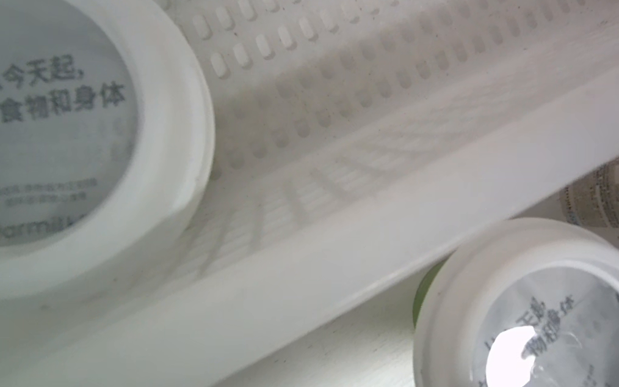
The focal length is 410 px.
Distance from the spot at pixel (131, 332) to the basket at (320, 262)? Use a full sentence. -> From the basket at (320, 262) to the spot at pixel (131, 332) it is 3.0 cm.
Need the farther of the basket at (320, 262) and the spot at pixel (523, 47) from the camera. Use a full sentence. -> Of the basket at (320, 262) and the spot at pixel (523, 47), the more distant from the viewpoint is the spot at pixel (523, 47).
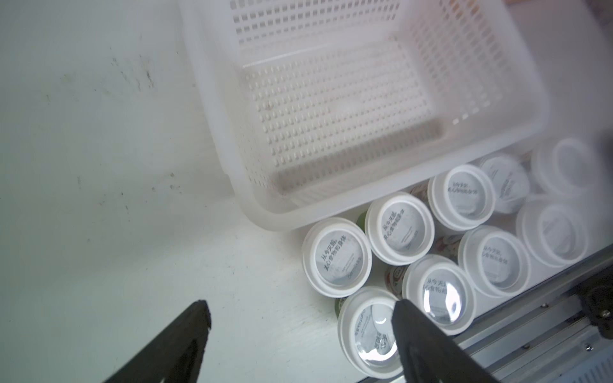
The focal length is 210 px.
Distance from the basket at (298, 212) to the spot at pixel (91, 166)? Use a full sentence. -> From the spot at pixel (91, 166) to the basket at (298, 212) it is 27.8 cm.
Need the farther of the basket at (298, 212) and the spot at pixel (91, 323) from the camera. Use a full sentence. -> Of the basket at (298, 212) and the spot at pixel (91, 323), the more distant from the viewpoint is the spot at pixel (91, 323).
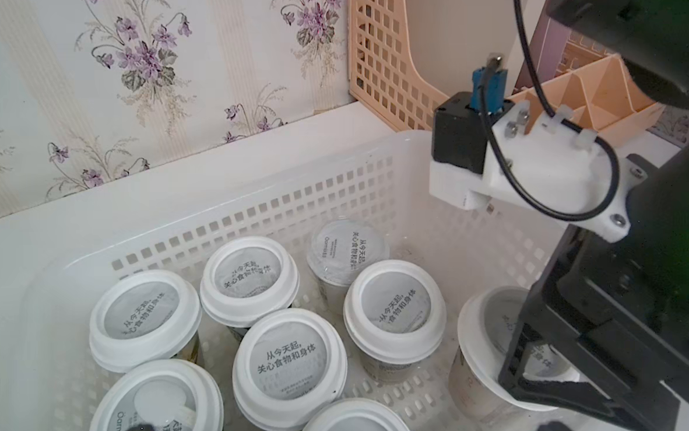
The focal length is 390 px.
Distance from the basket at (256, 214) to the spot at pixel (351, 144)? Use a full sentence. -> From the spot at pixel (351, 144) to the basket at (256, 214) it is 24.9 cm.
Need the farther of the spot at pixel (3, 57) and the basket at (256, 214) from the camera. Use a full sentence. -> Of the spot at pixel (3, 57) and the basket at (256, 214), the more distant from the viewpoint is the spot at pixel (3, 57).
